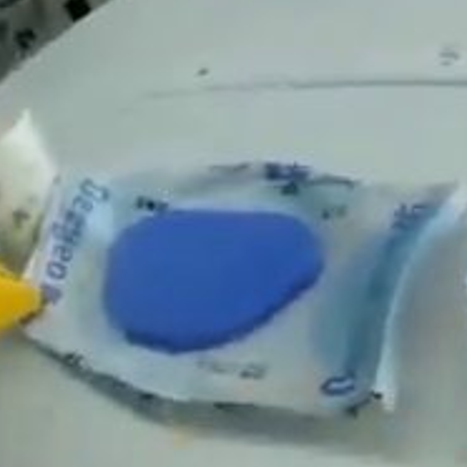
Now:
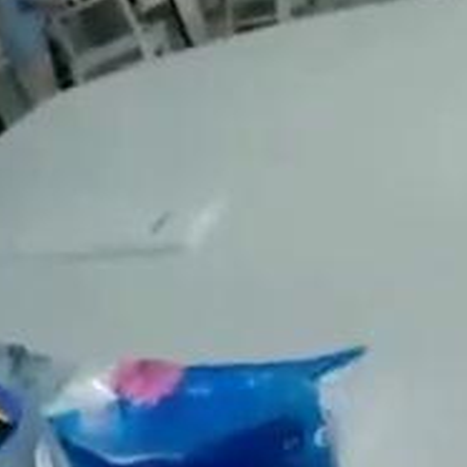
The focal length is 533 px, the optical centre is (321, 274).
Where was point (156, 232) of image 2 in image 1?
[444, 63]
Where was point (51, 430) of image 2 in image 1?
out of view
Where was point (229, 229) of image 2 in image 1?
out of view
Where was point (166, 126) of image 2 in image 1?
out of view
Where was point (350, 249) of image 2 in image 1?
out of view
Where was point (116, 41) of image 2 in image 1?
out of view
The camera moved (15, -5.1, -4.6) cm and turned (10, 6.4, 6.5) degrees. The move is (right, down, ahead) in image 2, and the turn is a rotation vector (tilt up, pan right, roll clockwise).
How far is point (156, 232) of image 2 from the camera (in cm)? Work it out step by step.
In image 1: (444, 63)
Lens distortion: too large to triangulate
Depth by eye ≈ 37.9 cm
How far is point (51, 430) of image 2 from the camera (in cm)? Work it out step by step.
In image 1: out of view, so can't triangulate
Depth by eye ≈ 20.3 cm
